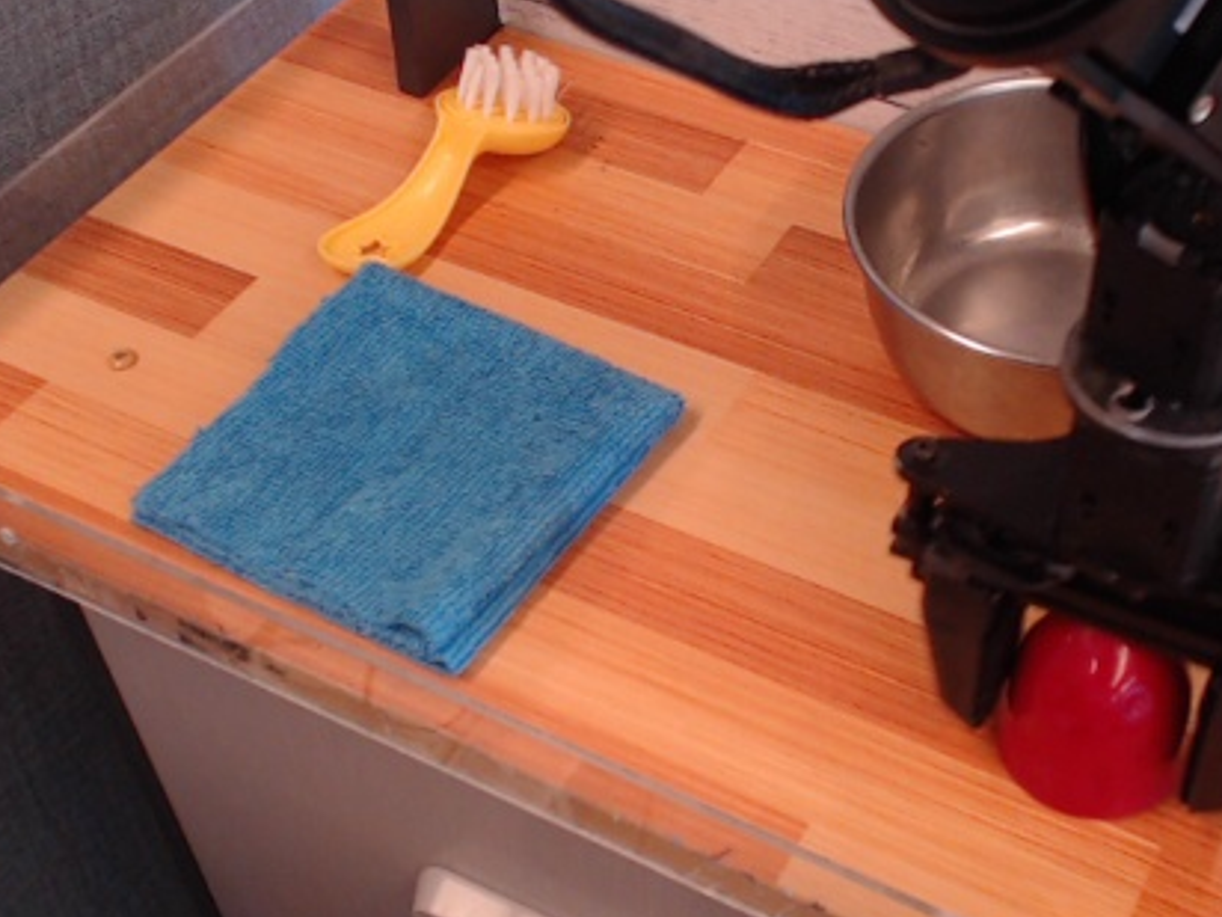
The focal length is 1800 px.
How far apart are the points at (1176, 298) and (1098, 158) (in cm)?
2.8
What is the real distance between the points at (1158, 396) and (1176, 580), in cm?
4.5
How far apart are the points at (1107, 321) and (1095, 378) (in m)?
0.011
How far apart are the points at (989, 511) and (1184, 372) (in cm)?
6.5
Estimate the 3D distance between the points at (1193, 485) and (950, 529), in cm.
6.3
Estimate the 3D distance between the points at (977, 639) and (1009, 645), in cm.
3.4
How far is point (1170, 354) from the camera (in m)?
0.313
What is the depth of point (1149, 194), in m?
0.309
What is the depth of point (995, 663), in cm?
40.3
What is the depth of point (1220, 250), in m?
0.298
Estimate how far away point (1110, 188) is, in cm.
31.9
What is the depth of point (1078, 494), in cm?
34.5
